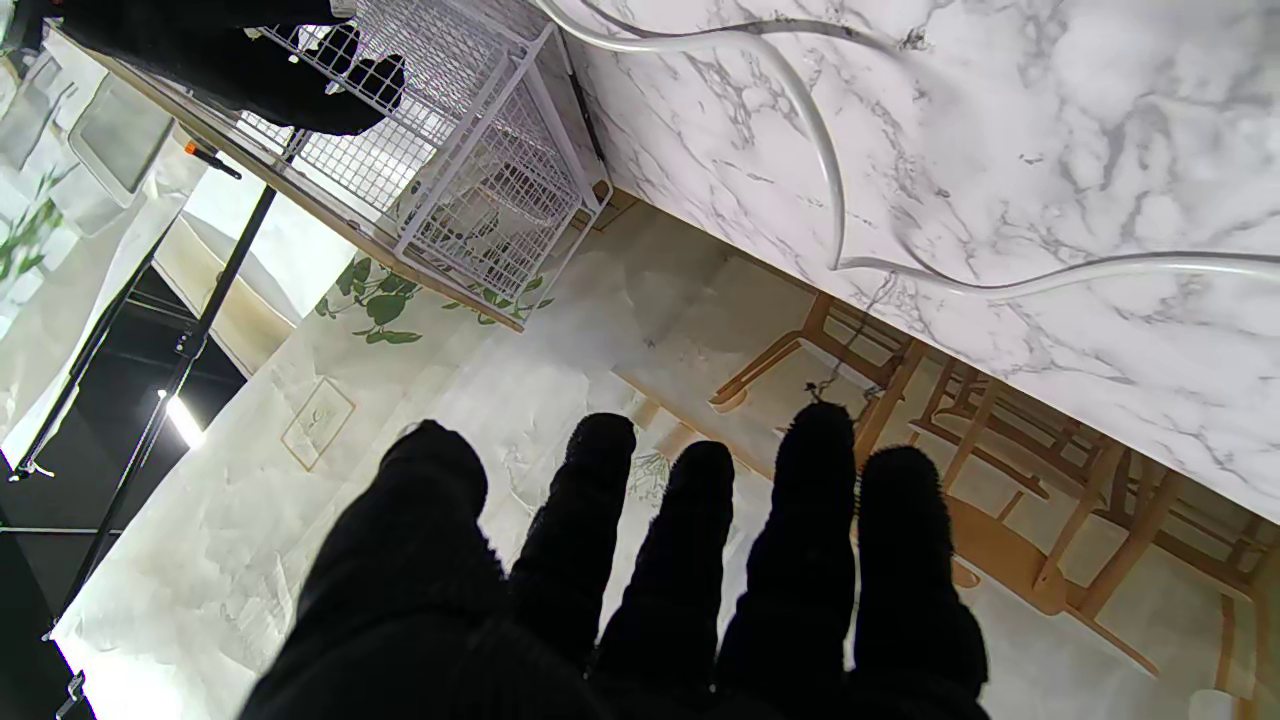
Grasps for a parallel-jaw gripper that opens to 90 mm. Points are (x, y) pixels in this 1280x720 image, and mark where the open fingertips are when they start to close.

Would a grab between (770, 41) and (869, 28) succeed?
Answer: No

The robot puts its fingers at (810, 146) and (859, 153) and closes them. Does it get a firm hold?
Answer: Yes

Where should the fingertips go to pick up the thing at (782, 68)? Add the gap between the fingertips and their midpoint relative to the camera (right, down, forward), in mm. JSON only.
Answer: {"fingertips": [[788, 136], [880, 141]], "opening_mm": 55, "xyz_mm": [99, -119, 265]}

